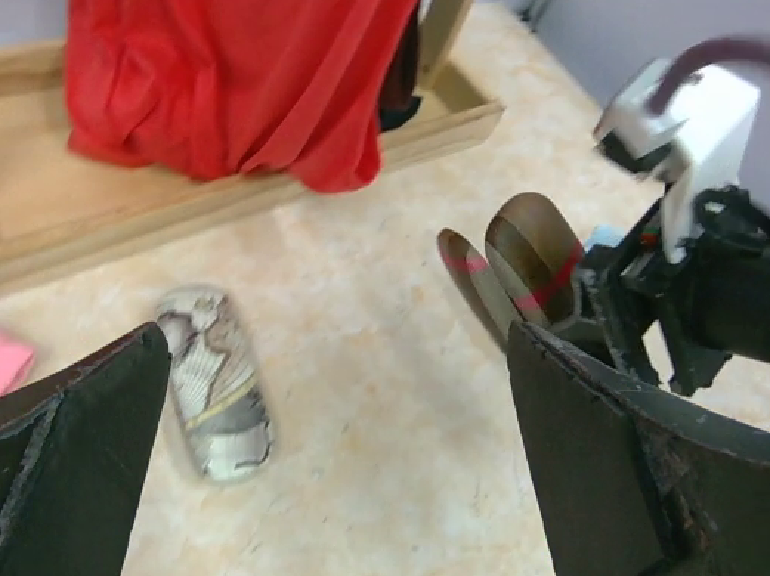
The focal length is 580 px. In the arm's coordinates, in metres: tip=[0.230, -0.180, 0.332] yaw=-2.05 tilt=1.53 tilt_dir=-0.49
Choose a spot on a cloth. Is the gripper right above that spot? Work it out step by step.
Cloth: at (234, 34)
Spot straight below the gripper: (238, 563)
Gap right in the image ≈ -0.056 m
Gap up in the image ≈ 0.366 m
Image right, in the arm's axes = (cos(yaw), sin(yaw)) = (cos(-2.05), sin(-2.05)) = (-0.461, -0.887)
Image up, in the arm's axes = (-sin(yaw), cos(yaw)) = (0.887, -0.461)
Move = gap right × image right + gap up × image up = -0.056 × (-0.461, -0.887) + 0.366 × (0.887, -0.461) = (0.350, -0.119) m
Goal = tip + move = (0.230, -0.180) + (0.350, -0.119) = (0.580, -0.299) m
Length of the move = √(0.350² + (-0.119)²) = 0.370 m
Lined up (within 0.02 m)? 0.370 ≥ 0.02, so no
